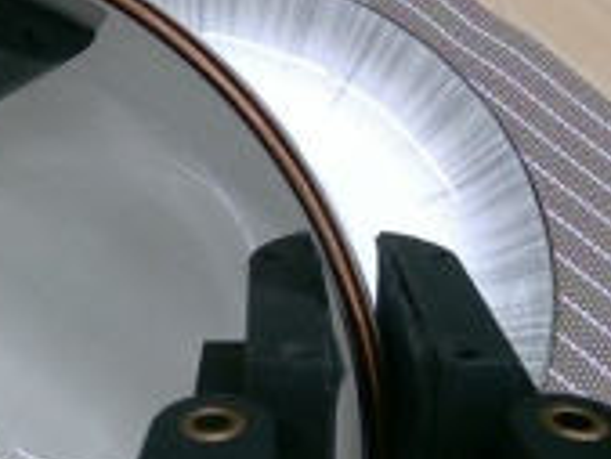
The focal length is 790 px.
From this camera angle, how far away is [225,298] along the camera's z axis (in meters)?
0.12

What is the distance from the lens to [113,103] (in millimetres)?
109

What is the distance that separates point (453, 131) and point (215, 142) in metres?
0.16

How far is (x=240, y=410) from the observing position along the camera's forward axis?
0.211 ft

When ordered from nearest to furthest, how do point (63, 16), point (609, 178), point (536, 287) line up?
1. point (63, 16)
2. point (536, 287)
3. point (609, 178)

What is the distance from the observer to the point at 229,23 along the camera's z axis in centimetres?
25.6

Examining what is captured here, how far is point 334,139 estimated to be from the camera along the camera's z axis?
0.849ft

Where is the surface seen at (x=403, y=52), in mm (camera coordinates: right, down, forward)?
(31, -57, 257)

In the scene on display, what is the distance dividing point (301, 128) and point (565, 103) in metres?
0.11

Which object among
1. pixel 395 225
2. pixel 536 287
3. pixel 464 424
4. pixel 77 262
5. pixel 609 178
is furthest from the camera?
pixel 609 178

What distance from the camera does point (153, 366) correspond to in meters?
0.14

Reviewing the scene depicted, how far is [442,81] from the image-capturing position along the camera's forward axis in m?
0.25

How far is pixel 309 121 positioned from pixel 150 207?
0.14m

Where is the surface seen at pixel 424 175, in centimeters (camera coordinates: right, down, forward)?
(3.8, -1.7, 25.7)

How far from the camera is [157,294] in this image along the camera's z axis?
0.13 metres

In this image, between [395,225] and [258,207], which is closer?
[258,207]

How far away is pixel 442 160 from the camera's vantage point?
0.26 metres

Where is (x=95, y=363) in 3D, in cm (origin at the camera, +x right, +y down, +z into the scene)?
(-3.7, 2.4, 13.7)

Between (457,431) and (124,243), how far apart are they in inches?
2.96

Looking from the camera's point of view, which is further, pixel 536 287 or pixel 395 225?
pixel 395 225

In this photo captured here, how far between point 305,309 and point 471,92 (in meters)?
0.19

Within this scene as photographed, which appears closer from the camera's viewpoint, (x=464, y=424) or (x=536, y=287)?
(x=464, y=424)

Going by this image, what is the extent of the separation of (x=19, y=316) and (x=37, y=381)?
12 millimetres
